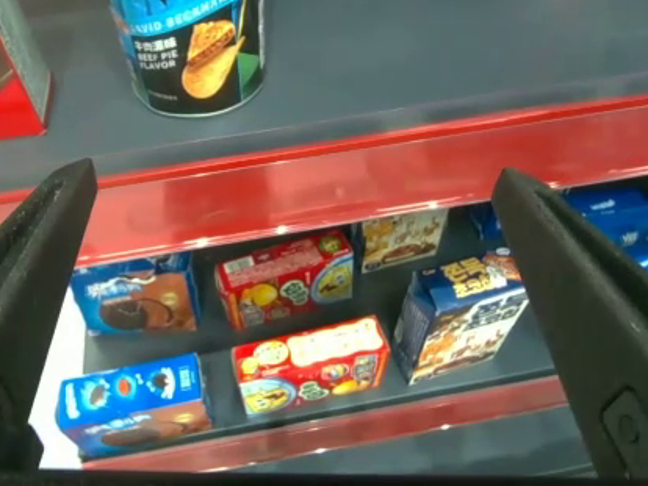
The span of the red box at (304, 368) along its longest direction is 141 mm.
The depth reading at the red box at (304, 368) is 465 mm.
